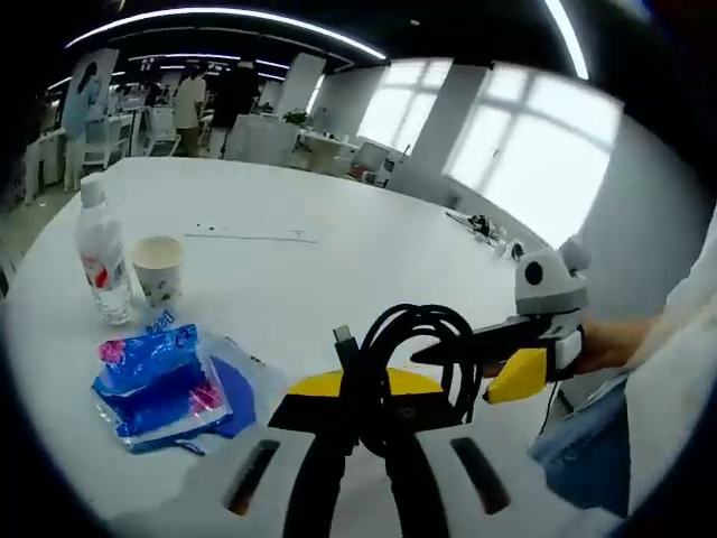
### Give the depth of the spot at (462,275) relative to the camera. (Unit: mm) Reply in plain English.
Somewhere near 662 mm.

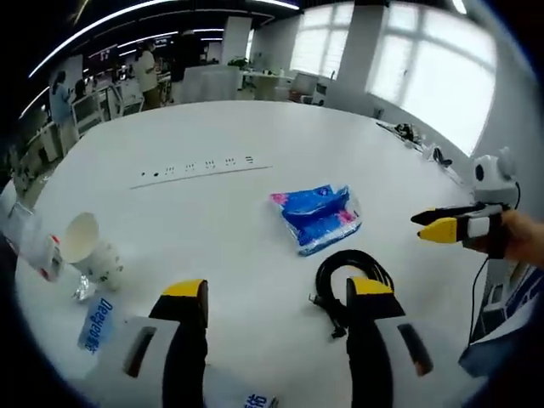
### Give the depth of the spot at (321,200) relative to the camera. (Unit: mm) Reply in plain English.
Somewhere near 278 mm.

